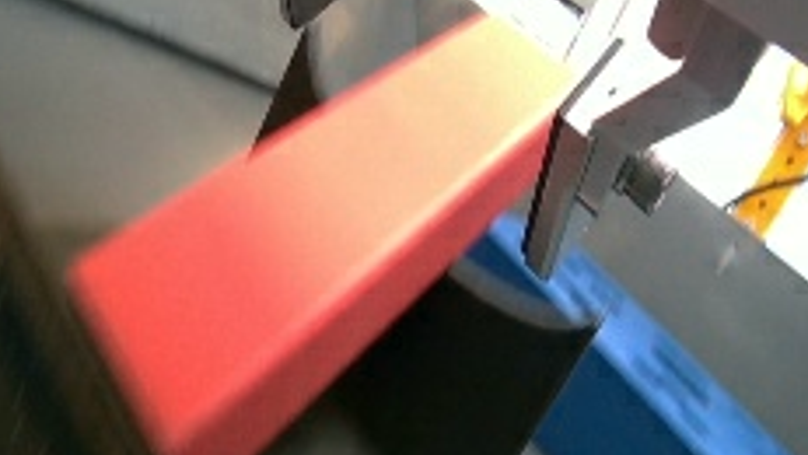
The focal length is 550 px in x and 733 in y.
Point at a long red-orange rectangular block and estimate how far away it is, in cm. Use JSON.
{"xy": [222, 313], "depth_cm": 10.8}
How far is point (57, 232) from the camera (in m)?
0.149
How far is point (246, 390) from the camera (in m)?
0.102
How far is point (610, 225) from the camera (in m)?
0.547
